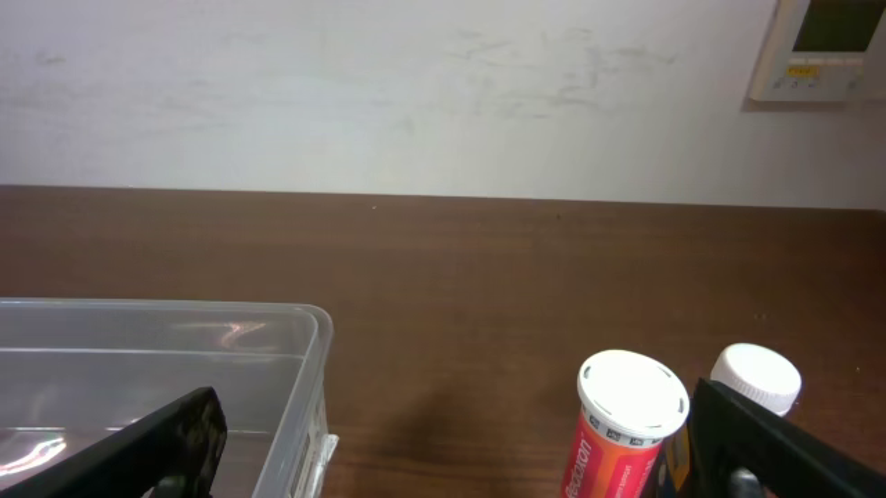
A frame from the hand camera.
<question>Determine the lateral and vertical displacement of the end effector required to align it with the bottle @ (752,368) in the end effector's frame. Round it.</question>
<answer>13 centimeters to the right; 5 centimeters down</answer>
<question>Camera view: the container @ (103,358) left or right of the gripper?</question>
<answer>Left</answer>
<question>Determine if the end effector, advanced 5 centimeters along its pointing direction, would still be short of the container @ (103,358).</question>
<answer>Yes</answer>
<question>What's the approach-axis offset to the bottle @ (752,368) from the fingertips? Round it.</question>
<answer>8 centimeters</answer>
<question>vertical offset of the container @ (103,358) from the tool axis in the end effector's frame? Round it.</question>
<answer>10 centimeters down</answer>
